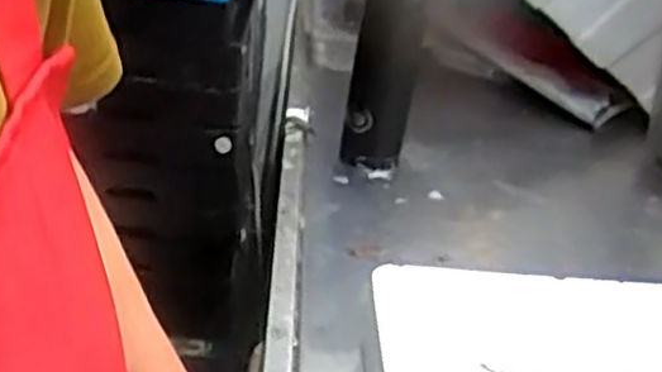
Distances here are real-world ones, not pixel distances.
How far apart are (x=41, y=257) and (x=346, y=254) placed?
56.3cm

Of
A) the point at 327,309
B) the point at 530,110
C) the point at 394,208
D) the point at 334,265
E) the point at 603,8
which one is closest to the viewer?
the point at 327,309

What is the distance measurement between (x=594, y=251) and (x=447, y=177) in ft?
0.573

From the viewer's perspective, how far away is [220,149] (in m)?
0.802

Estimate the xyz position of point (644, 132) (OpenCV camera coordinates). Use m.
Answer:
(0.398, -0.068, 1.102)

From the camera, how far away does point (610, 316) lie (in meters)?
0.739

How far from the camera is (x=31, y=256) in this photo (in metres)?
0.215

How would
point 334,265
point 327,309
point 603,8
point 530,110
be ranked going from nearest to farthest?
point 327,309 → point 334,265 → point 603,8 → point 530,110

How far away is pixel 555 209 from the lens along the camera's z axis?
96.7 centimetres

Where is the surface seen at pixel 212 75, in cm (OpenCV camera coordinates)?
(-10.8, -10.1, 78.7)

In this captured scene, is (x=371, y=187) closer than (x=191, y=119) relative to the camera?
No

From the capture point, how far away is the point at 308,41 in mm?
1245

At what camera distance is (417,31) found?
2.863 ft

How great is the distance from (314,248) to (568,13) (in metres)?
0.493

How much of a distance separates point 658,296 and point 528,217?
22.0 cm

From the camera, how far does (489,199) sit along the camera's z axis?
937mm

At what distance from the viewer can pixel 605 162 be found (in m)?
1.114

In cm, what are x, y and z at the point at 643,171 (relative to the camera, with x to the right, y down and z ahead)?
(39.7, -1.9, 110.6)

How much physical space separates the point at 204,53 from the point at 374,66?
0.193 meters

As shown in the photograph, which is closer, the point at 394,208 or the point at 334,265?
the point at 334,265

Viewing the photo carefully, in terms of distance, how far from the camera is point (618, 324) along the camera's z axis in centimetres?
74.3

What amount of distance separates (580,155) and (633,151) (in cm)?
6.9
